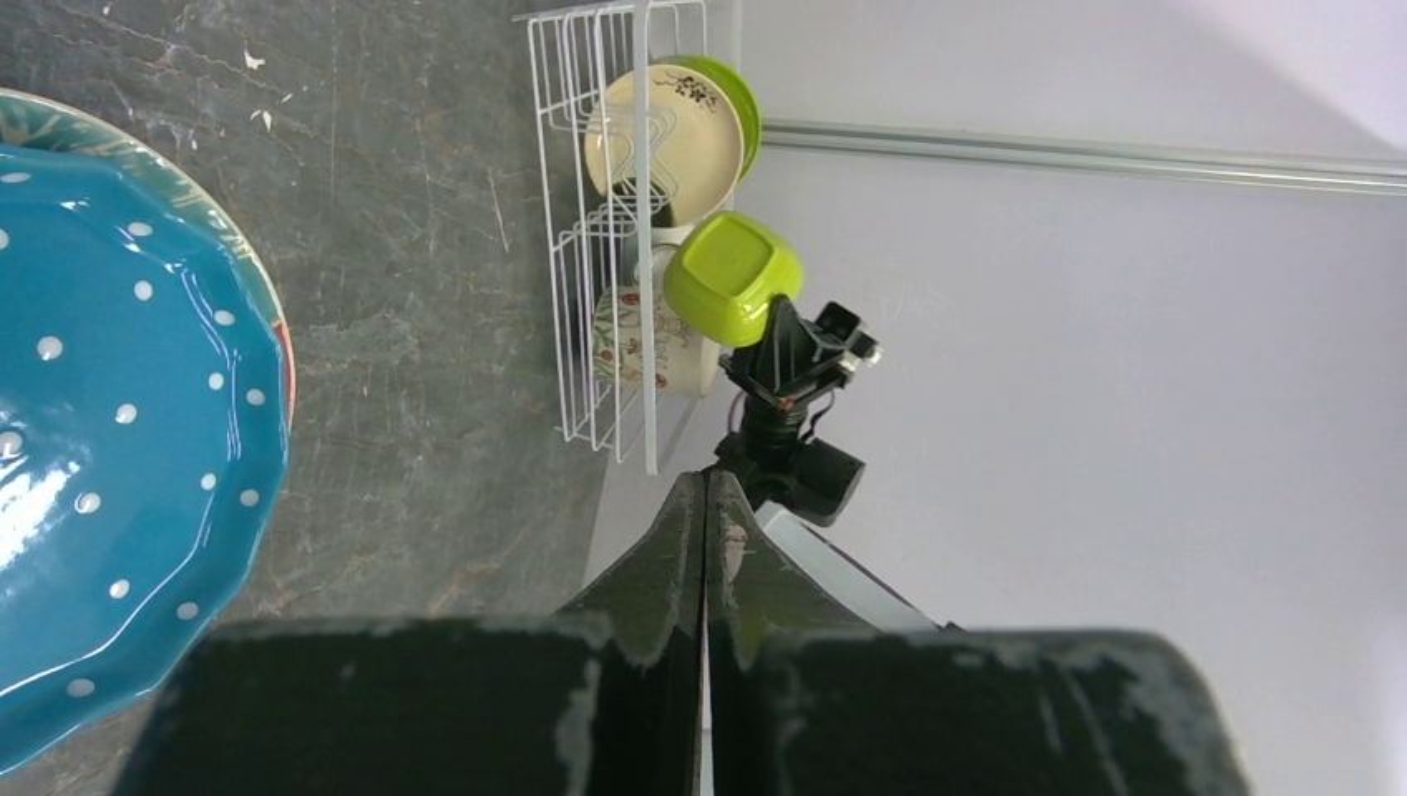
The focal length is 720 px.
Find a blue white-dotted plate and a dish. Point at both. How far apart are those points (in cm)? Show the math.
Blue white-dotted plate: at (143, 388), depth ≈ 27.1 cm
Dish: at (696, 128), depth ≈ 68.7 cm
Offset across the image ≈ 32.5 cm
Depth offset = 68.7 − 27.1 = 41.6 cm
Total distance = √(offset across the image² + depth offset²) = √(32.5² + 41.6²) = 52.8 cm
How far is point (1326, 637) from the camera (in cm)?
74.2
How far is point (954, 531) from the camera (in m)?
0.837
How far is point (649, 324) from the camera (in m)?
0.591
